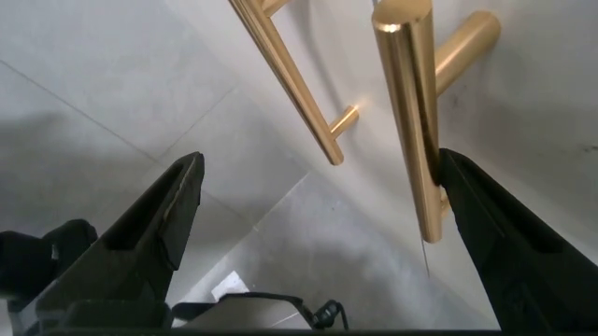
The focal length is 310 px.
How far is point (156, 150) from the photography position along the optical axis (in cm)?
73.4

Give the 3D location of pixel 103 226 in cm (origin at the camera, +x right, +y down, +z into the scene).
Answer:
(-49.4, 14.8, 76.6)

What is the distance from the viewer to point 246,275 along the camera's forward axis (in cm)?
114.1

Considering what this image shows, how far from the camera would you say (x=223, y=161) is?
885 mm

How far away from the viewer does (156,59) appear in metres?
0.609

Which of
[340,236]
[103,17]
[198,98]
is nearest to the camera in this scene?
[103,17]

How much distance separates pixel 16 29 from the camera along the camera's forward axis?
46.2 centimetres

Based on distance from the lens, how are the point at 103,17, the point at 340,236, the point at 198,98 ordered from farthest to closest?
1. the point at 340,236
2. the point at 198,98
3. the point at 103,17

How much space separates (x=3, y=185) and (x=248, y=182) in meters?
0.585

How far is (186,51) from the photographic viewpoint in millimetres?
634

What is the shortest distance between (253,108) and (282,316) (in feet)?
1.722

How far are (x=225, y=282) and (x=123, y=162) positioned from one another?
2.202 feet

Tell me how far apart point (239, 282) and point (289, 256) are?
0.234 meters

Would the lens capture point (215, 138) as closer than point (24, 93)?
No

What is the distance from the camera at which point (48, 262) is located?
504 millimetres

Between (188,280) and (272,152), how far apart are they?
1.947ft

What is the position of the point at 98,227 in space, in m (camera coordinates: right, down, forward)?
(-0.502, 0.149, 0.759)

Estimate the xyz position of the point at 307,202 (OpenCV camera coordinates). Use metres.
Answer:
(0.039, 0.125, 1.122)

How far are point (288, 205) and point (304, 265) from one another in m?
0.232

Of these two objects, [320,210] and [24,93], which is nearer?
[24,93]

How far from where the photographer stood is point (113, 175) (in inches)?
27.87

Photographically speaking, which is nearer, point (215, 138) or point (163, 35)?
point (163, 35)

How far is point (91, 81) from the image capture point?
56.4 centimetres
